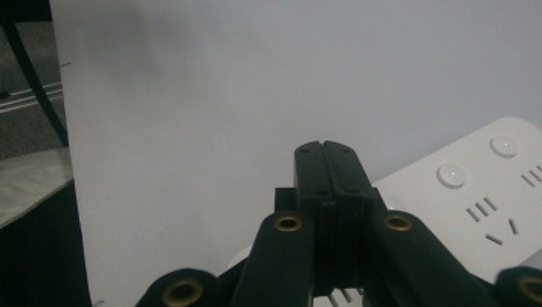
### Find the depth of the power strip seen at (498, 187). (Unit: cm)
17.2 cm

### Measure the point at (93, 274) to the power strip seen at (498, 187), straight line. (Unit: cm)
22.0 cm

### Please tell me the depth of the point at (252, 286) as seen from the camera. (Unit: cm)
5.5 cm

### Depth of the point at (2, 55) from the viewer, in cm?
119.9 cm

### is the camera less than 59 cm away from the point at (191, 60)
Answer yes or no.
Yes

